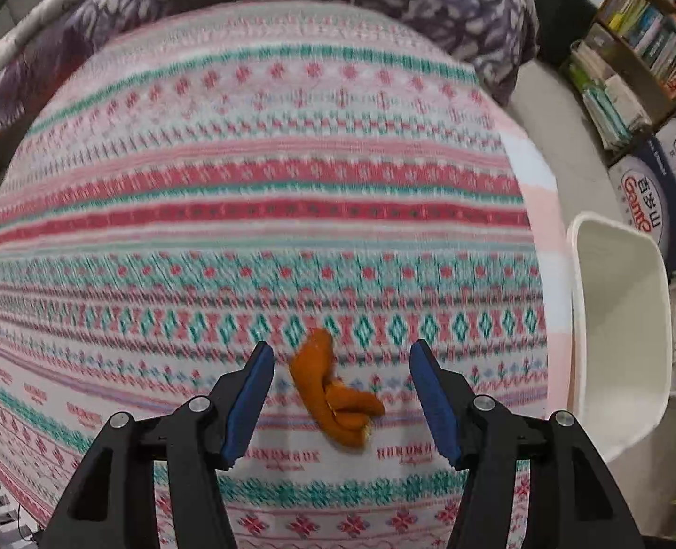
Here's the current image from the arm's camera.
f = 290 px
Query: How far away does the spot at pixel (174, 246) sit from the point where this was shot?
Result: 6.0 inches, roughly.
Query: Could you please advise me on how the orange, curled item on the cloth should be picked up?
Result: Please close the jaws around it gently, as it looks soft and could be squashed.
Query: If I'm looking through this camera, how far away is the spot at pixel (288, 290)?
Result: Its depth is about 5.9 inches.
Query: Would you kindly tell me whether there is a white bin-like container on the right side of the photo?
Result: Yes, there is a white, open container on the right side.
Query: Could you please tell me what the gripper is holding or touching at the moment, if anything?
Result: Nothing; its jaws are open.
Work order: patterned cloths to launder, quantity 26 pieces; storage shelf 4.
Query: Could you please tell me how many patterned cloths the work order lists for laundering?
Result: The work order lists 26 pieces.
